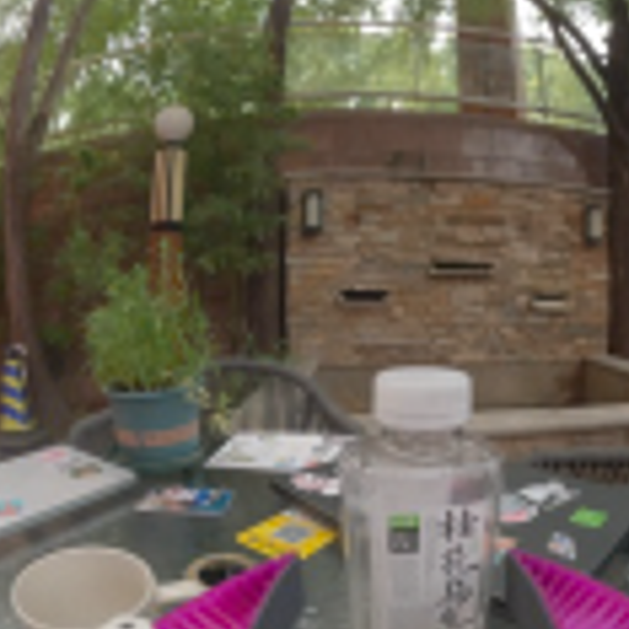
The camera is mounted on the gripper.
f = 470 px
**Question:** Point to the small pale bowl, then give the depth in metres. Write NOT_FOUND for anything that's not in the picture.
**Answer:** (83, 594), 0.2 metres

**Question:** Depth to the brick outdoor fireplace @ (475, 249), please. No need to be exact. Use a full sentence. Write NOT_FOUND for anything that's not in the picture.
**Answer:** The camera sees the brick outdoor fireplace @ (475, 249) at a depth of 3.2 metres.

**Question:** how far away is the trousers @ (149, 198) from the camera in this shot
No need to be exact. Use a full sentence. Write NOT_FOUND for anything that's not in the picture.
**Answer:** NOT_FOUND

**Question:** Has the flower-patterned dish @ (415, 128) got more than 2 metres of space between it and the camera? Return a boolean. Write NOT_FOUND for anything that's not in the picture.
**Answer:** NOT_FOUND

**Question:** Point to a white dish, then give the depth in metres. Write NOT_FOUND for anything that's not in the picture.
**Answer:** (276, 454), 0.5 metres

